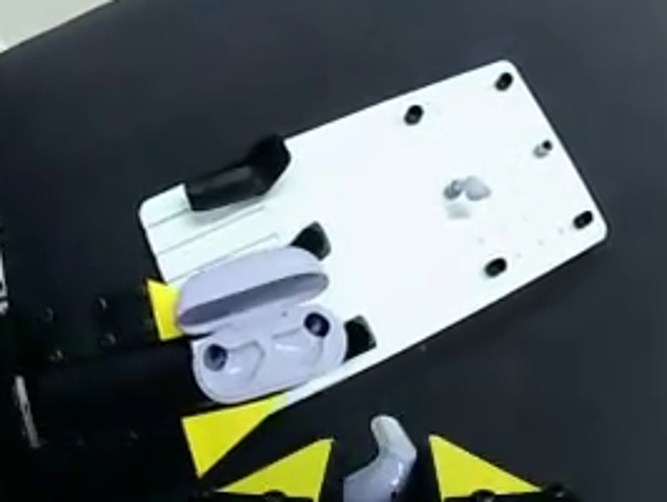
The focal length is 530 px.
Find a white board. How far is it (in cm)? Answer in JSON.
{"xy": [414, 252], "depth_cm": 34.6}
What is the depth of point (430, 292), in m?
0.342
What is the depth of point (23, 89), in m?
0.326
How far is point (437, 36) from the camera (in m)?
0.396
